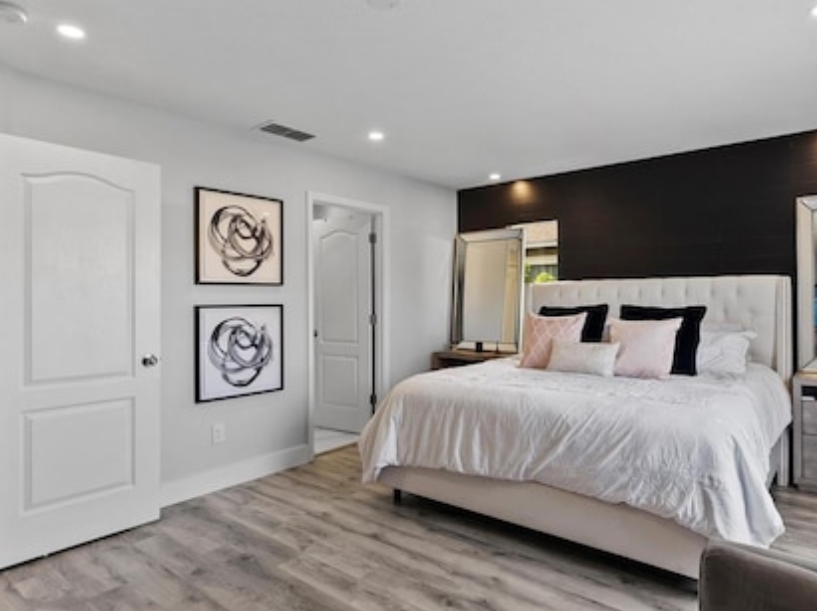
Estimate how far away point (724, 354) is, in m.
3.555
